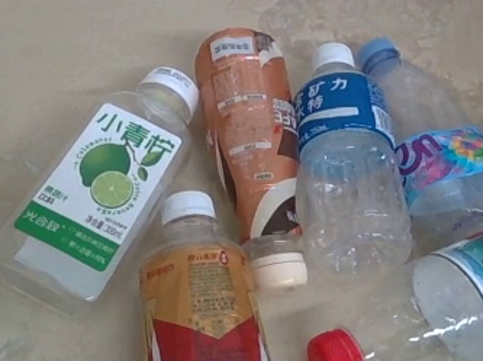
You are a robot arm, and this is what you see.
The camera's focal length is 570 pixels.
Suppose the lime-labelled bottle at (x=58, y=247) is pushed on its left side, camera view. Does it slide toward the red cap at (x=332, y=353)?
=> yes
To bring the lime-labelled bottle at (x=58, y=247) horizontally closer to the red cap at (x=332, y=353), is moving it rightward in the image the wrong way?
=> no
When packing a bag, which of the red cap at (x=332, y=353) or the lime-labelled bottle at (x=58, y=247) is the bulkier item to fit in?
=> the lime-labelled bottle
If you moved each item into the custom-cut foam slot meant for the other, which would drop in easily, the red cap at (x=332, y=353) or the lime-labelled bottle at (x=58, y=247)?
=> the red cap
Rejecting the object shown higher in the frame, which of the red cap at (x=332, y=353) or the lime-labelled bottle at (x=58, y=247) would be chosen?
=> the red cap
